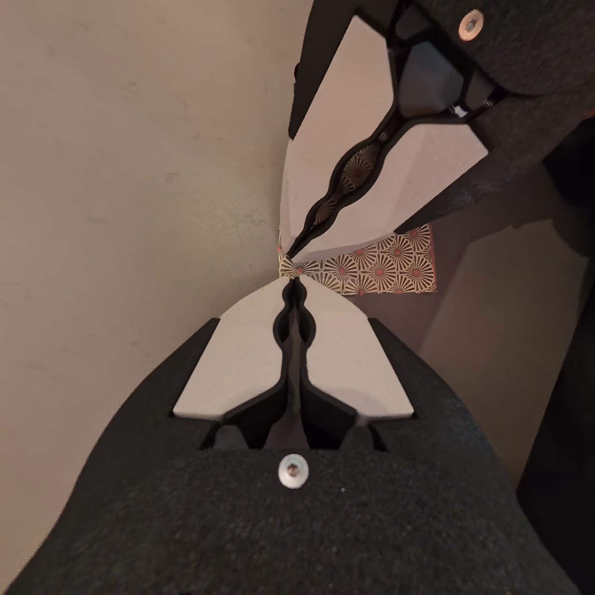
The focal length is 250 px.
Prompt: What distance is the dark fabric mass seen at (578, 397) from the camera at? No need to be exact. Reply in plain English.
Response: Measured from the camera, the dark fabric mass seen at (578, 397) is 16 centimeters away.

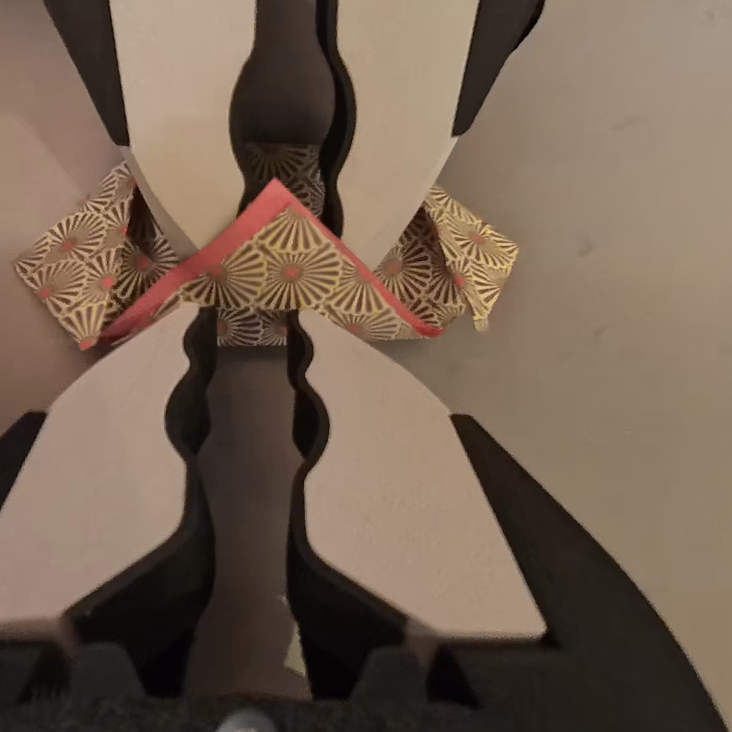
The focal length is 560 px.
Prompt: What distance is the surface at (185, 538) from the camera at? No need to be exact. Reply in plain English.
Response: Measured from the camera, the surface at (185, 538) is 7 centimeters away.

